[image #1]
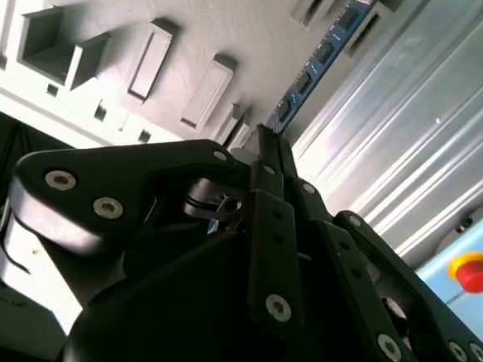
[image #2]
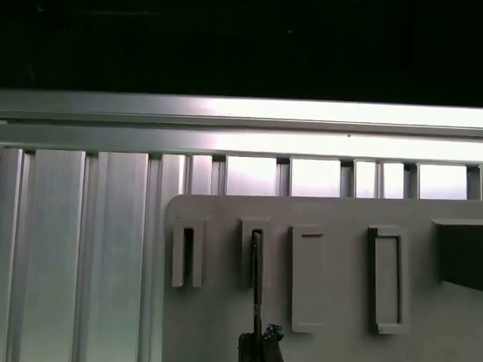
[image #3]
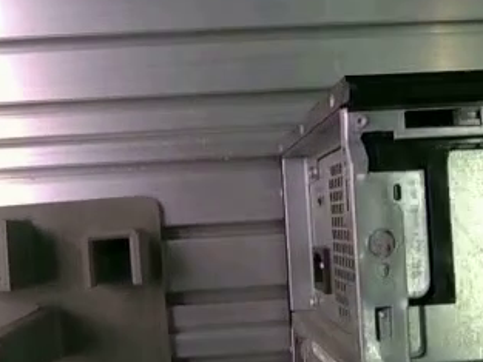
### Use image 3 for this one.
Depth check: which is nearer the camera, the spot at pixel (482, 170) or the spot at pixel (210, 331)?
the spot at pixel (482, 170)

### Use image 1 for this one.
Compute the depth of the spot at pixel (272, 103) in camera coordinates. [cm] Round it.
25 cm

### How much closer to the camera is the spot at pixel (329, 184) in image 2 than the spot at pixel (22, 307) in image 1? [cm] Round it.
141 cm

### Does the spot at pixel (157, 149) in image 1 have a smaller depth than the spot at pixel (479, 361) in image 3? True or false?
true

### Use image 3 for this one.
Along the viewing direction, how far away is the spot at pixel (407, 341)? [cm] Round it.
20 cm

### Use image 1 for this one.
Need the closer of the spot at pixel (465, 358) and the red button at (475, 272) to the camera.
the spot at pixel (465, 358)

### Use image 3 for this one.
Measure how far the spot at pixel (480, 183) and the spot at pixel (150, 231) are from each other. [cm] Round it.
20 cm

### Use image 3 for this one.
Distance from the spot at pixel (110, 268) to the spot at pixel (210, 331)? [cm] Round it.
7 cm

